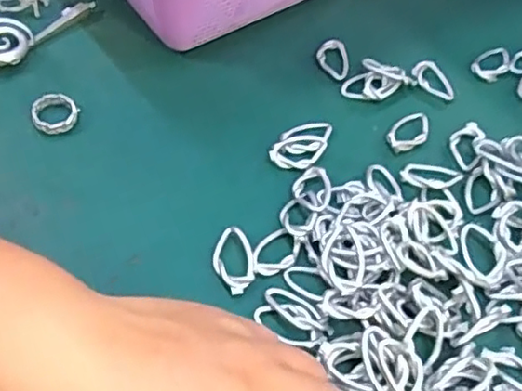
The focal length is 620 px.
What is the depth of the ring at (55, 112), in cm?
33.7
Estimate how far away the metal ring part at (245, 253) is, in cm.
29.5
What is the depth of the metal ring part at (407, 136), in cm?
35.1
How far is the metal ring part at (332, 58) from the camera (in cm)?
38.0
